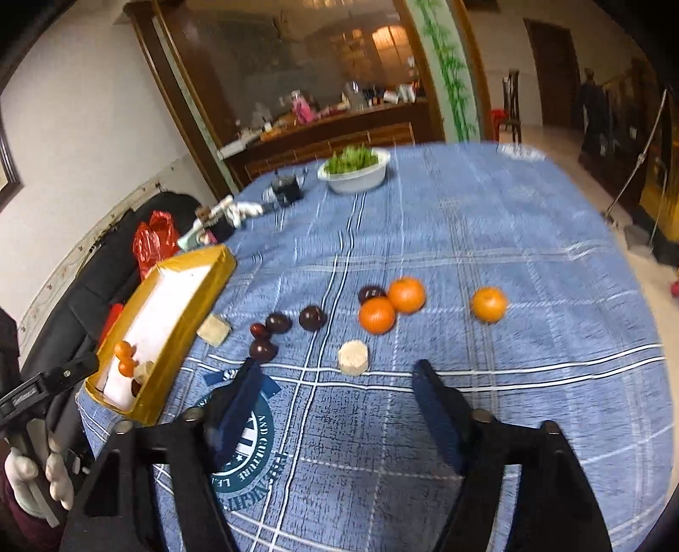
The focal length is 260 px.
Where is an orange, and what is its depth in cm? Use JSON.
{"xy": [376, 315], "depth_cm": 23.0}
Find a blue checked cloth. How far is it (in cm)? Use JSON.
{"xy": [338, 464], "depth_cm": 16.6}
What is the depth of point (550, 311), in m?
0.19
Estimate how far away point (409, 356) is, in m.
0.22
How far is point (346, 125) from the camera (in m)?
1.04
